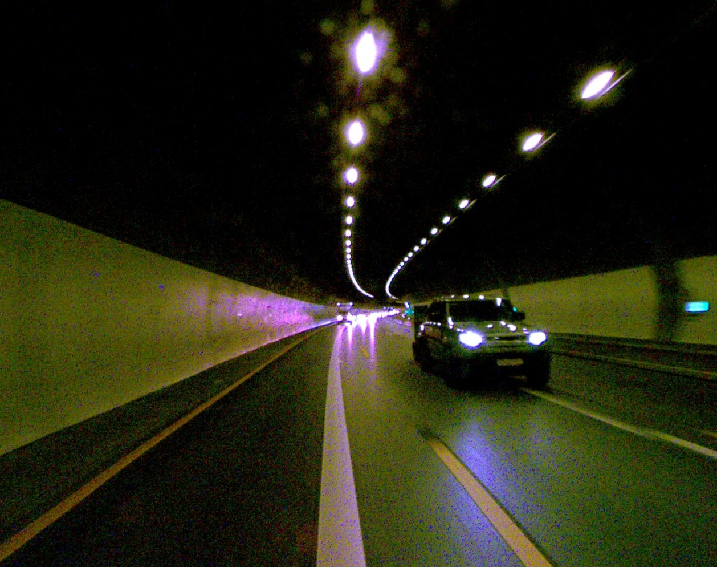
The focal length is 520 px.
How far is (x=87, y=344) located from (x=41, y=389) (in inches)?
61.0

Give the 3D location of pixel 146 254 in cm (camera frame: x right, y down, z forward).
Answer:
(-439, -57, 1047)

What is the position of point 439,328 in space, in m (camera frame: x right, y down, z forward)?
(1.89, 1.10, 12.54)

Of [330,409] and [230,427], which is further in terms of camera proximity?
[330,409]

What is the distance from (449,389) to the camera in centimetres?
1052

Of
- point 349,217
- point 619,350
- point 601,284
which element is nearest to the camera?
point 619,350

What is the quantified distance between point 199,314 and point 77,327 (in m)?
7.40

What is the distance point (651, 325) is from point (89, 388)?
20.9 meters

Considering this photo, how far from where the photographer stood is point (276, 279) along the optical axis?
97.5 feet

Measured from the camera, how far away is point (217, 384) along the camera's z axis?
12402 mm

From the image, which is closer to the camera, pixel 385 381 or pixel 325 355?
pixel 385 381

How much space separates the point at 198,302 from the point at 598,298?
19.8m

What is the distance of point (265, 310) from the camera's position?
28.7 metres

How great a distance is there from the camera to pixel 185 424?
790 cm

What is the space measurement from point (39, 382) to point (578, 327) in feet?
86.1

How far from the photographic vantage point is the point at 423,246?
49.9m

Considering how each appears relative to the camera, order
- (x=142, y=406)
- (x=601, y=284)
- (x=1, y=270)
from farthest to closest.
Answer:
1. (x=601, y=284)
2. (x=142, y=406)
3. (x=1, y=270)

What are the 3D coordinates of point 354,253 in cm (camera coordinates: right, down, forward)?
(-61, -311, 5613)

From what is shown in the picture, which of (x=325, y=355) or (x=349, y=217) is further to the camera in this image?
(x=349, y=217)

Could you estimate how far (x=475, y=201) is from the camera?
29.4 meters

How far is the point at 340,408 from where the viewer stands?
897 cm

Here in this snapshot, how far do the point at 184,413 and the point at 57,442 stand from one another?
2.19 m

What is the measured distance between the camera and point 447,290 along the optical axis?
64.5 meters
